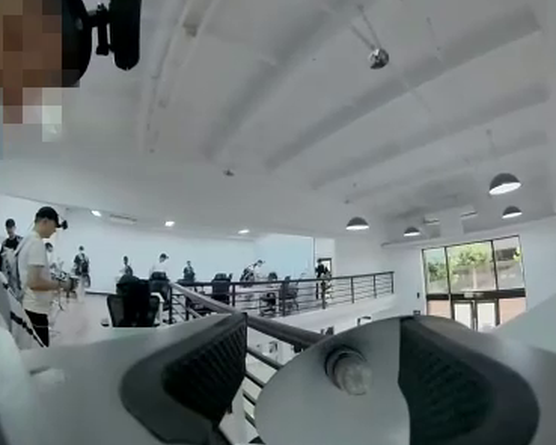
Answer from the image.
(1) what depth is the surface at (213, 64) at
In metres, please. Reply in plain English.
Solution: The distance from the camera to the surface at (213, 64) is 2.988 metres.
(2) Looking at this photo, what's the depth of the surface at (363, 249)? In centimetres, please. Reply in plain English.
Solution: From the viewpoint of this photo, the surface at (363, 249) is 686.2 centimetres away.
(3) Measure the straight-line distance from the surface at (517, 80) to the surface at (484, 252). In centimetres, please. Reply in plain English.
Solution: As the crow flies, the surface at (517, 80) to the surface at (484, 252) is 549.0 centimetres.
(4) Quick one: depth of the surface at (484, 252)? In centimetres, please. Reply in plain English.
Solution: Measured from the camera, the surface at (484, 252) is 540.1 centimetres away.
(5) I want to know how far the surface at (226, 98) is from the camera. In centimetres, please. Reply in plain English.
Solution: The range from the camera to the surface at (226, 98) is 368.6 centimetres.
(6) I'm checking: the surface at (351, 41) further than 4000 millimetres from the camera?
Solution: Nope
